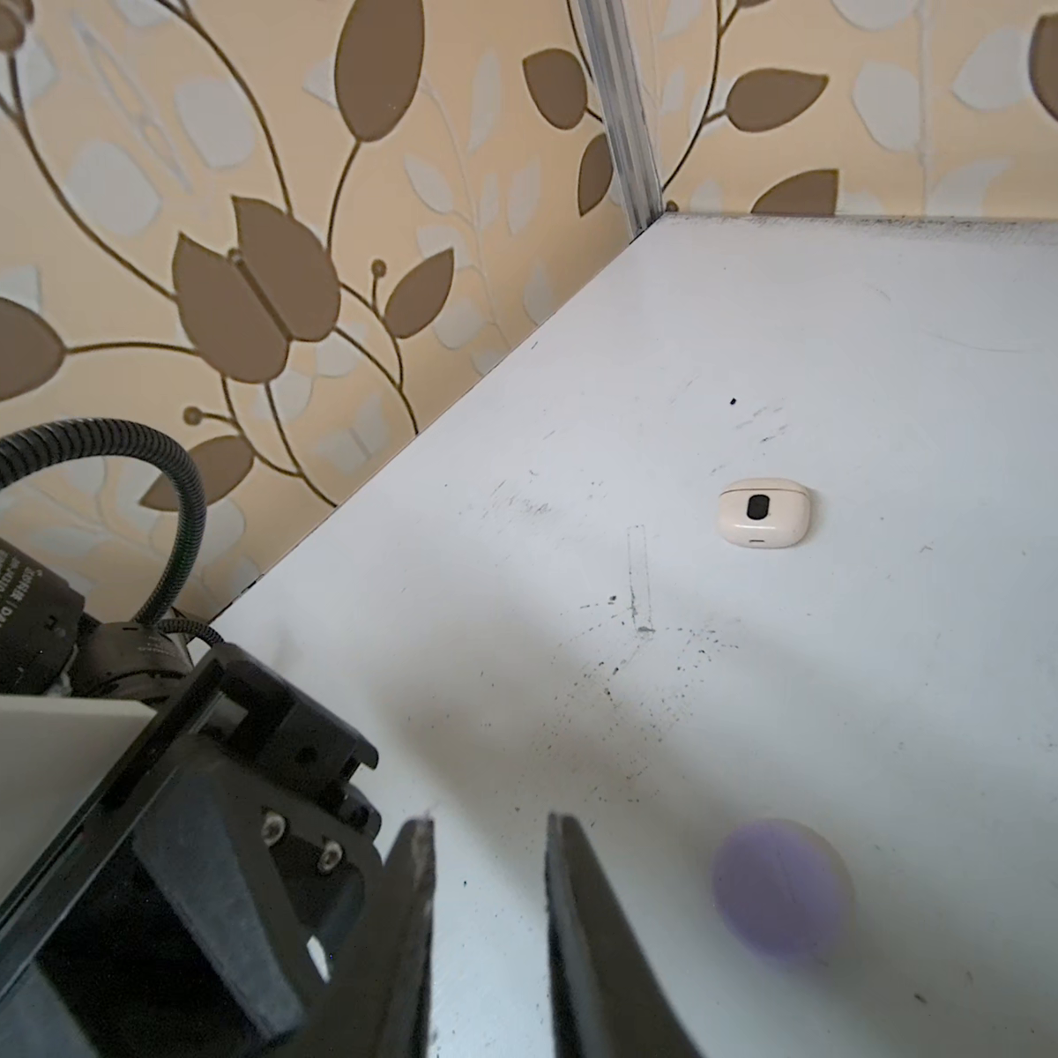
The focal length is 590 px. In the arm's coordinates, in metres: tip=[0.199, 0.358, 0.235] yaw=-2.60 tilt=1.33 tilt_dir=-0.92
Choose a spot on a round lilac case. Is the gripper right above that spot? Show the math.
Round lilac case: at (778, 889)
Where the gripper would land: below the picture
Gap right in the picture: about 0.046 m
Gap up in the picture: about 0.049 m
Picture right, in the arm's axes = (cos(yaw), sin(yaw)) = (cos(-2.60), sin(-2.60)) = (-0.857, -0.516)
Picture up, in the arm's axes = (-sin(yaw), cos(yaw)) = (0.516, -0.857)
Move = gap right * picture right + gap up * picture up = 0.046 * (-0.857, -0.516) + 0.049 * (0.516, -0.857) = (-0.014, -0.066) m
New position = tip + move = (0.199, 0.358) + (-0.014, -0.066) = (0.185, 0.292) m
Distance to move = sqrt((-0.014)^2 + (-0.066)^2) = 0.067 m
Lined up (within 0.02 m)? 0.067 >= 0.02, so no
